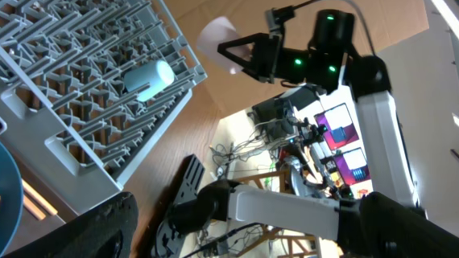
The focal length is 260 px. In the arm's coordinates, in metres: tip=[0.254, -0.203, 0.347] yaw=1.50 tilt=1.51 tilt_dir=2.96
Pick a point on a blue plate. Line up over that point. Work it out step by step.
Blue plate: pixel (6, 216)
Where the gripper would land: left of the picture
Offset right in the picture ≈ 0.022 m
Offset up in the picture ≈ 0.110 m
Picture right, in the arm's axes = (cos(yaw), sin(yaw)) = (cos(1.50), sin(1.50)) = (0.071, 0.997)
Picture up, in the arm's axes = (-sin(yaw), cos(yaw)) = (-0.997, 0.071)
Move = offset right × picture right + offset up × picture up = 0.022 × (0.071, 0.997) + 0.110 × (-0.997, 0.071) = (-0.108, 0.030) m
New position = tip + move = (0.254, -0.203) + (-0.108, 0.030) = (0.146, -0.173) m
Length of the move = √((-0.108)² + 0.030²) = 0.112 m
Already lined up (within 0.02 m)? 0.112 ≥ 0.02, so no
